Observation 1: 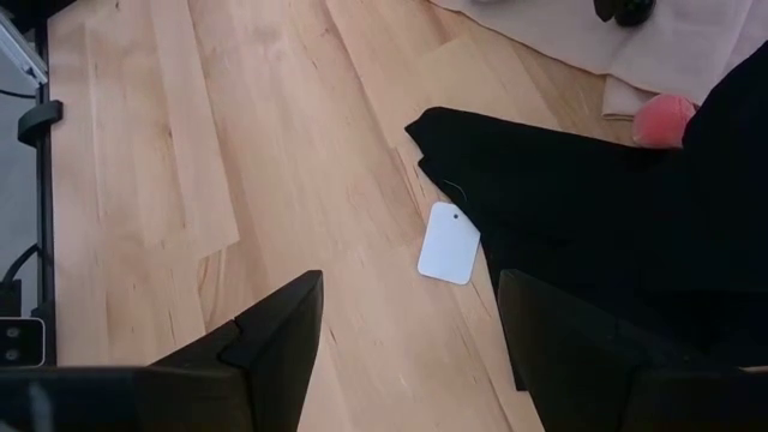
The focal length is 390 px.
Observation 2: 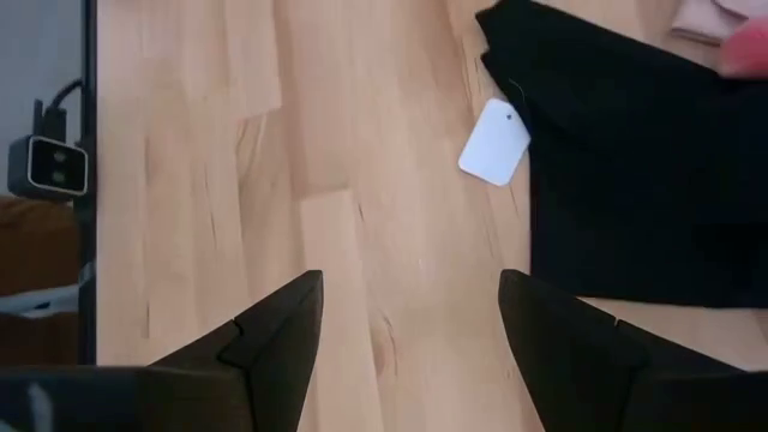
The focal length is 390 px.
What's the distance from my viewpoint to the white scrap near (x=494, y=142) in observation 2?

I'd say 25.5 centimeters.

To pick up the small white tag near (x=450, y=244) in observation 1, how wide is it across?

Looks like 3.5 centimeters.

